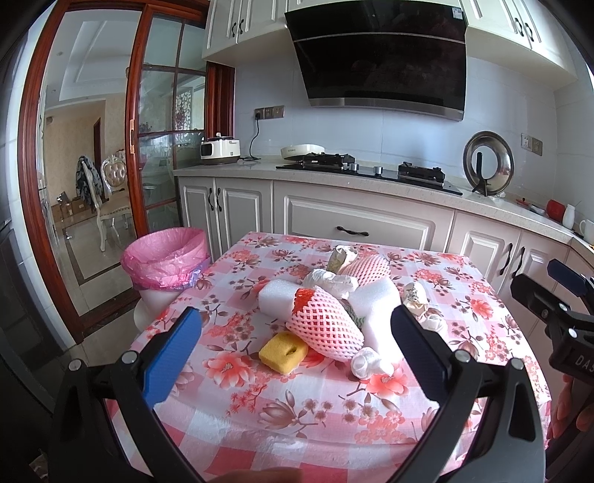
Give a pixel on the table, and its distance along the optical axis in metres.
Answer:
[297,409], 0.249 metres

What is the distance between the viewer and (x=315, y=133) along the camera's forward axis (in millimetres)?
1351

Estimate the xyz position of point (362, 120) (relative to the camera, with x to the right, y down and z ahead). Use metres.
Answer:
(0.390, -0.733, 1.178)

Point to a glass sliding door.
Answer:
[163, 149]

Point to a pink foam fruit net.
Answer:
[325,325]

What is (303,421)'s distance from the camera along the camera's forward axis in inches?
9.13

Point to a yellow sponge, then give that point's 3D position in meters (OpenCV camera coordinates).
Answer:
(283, 351), at (-0.019, 0.157, 0.311)

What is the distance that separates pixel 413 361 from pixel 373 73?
1270 millimetres

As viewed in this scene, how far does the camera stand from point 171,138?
133.6 cm

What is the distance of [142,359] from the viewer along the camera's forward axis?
0.06 meters

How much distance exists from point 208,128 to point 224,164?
0.46 m

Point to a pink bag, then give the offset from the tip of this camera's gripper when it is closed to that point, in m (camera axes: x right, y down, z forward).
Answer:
[165,260], offset (-0.290, 0.001, 0.320)

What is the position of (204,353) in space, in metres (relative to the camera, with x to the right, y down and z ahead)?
(-0.153, 0.181, 0.328)

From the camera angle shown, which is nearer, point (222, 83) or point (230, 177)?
point (230, 177)

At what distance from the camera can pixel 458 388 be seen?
48 mm

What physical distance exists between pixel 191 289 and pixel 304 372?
1.072 feet

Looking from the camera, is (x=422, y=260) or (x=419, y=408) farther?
(x=422, y=260)

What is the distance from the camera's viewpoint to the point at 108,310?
1.14 metres

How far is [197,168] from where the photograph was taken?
1200mm

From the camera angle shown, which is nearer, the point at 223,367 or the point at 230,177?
the point at 223,367

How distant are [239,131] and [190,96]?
20.04 inches

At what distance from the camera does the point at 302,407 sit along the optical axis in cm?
25.1
